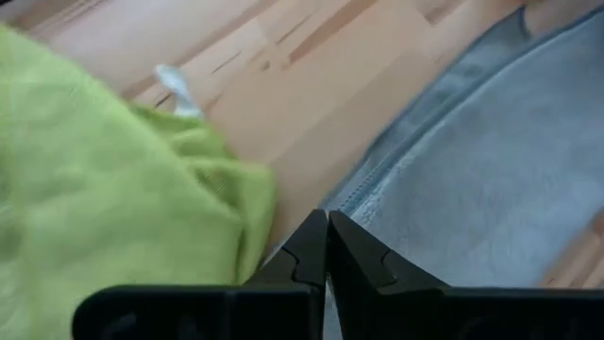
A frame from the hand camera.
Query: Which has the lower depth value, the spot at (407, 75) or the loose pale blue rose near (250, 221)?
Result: Not in view
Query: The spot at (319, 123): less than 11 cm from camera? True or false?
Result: False
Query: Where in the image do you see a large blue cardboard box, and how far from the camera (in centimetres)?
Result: Large blue cardboard box not visible
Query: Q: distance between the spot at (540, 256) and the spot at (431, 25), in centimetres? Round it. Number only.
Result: 20
